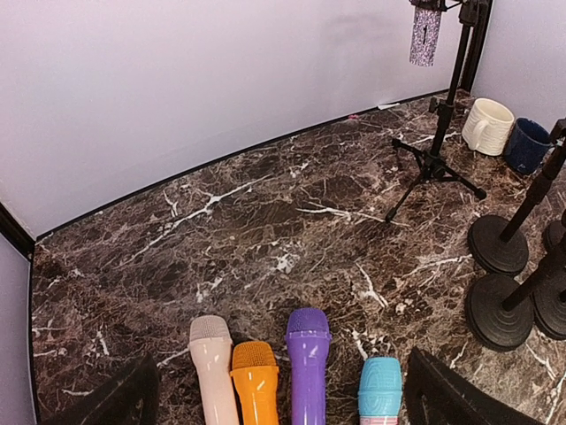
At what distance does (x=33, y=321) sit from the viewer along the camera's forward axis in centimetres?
34.2

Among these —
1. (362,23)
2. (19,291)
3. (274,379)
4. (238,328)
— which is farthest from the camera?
(362,23)

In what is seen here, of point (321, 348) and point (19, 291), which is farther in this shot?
point (19, 291)

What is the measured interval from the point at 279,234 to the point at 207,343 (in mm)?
191

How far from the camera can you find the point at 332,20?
46.7 cm

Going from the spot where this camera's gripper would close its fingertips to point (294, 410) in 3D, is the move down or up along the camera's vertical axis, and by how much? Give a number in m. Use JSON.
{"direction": "down", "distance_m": 0.134}

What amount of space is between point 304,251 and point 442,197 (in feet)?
0.828

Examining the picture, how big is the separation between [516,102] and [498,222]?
1.696ft

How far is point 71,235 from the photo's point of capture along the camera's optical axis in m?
0.449

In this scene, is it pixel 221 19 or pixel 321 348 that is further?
pixel 221 19

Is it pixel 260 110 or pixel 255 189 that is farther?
pixel 260 110

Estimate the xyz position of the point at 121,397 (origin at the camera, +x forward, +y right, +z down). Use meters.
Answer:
(0.066, -0.043, 0.051)

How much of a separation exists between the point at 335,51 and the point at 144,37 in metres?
0.346

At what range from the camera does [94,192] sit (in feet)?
1.605

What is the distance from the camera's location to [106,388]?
0.215 feet

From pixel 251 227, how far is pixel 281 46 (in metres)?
0.311

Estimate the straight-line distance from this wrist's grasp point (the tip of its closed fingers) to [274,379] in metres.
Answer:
0.205

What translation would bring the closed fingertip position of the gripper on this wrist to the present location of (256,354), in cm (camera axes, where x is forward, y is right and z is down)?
(18.3, -2.1, 8.4)

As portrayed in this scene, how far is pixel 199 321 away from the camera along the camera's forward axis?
303 millimetres

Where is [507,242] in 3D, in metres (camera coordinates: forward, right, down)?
(0.353, 0.338, 0.042)

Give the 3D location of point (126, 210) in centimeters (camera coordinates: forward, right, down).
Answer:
(47.7, -25.5, -0.6)

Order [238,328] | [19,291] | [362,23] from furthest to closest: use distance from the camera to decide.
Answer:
1. [362,23]
2. [19,291]
3. [238,328]

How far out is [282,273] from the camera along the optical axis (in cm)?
38.4

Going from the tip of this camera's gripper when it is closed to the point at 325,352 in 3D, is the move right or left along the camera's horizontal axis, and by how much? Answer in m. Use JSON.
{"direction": "right", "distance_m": 0.047}

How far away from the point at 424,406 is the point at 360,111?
667 millimetres

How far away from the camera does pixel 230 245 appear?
41.8cm

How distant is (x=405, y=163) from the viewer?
0.504 m
